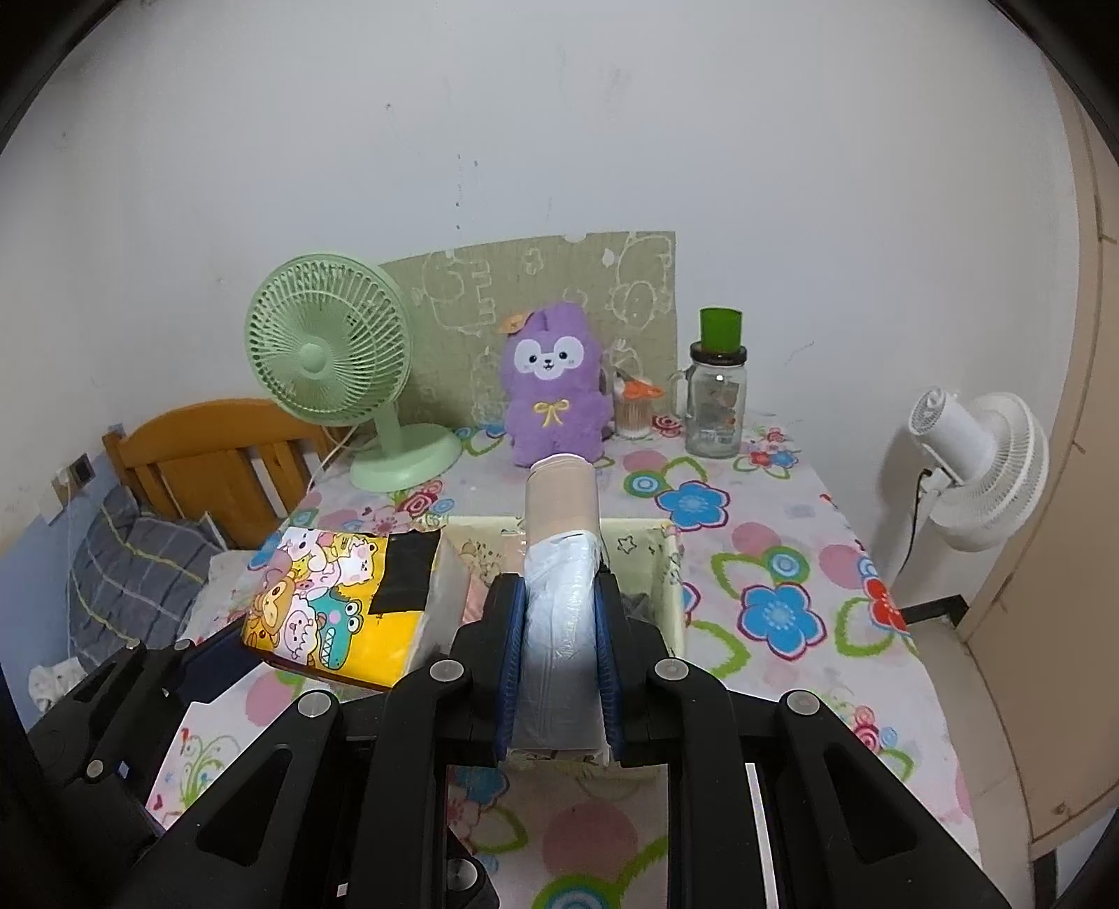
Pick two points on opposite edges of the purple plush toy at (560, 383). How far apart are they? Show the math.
Real size: about 12.2 cm
Opposite edges: (504, 388), (598, 380)
Size in pixels = sqrt((598 - 504)^2 + (388 - 380)^2) = 94 px
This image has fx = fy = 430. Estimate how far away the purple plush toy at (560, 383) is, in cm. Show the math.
Depth = focal length * real size / size in pixels = 430 * 12.2 / 94 = 55.8 cm
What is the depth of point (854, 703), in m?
0.230
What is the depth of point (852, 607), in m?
0.304
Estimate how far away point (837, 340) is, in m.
0.556
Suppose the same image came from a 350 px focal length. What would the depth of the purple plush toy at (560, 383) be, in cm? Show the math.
Depth = focal length * real size / size in pixels = 350 * 12.2 / 94 = 45.4 cm
